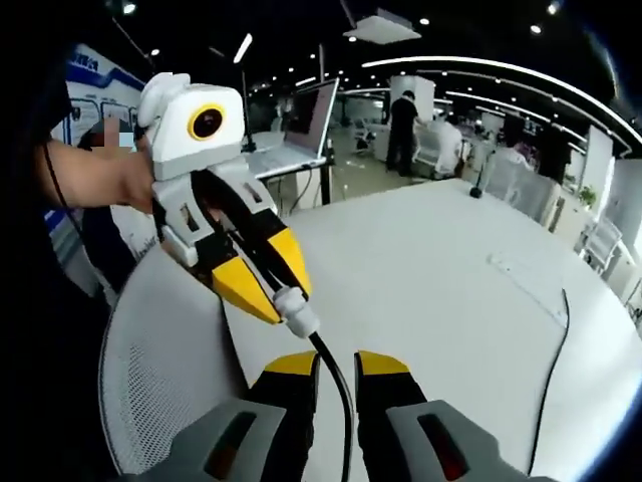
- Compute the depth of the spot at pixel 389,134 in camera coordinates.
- 3.33 m
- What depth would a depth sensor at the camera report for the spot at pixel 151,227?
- 0.56 m
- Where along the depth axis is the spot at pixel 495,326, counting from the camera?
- 0.29 m
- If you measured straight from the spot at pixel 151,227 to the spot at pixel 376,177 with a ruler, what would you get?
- 3.20 m
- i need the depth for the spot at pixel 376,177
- 3.23 m
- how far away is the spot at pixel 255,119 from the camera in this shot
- 4.19 m
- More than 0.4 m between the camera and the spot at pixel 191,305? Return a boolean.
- false
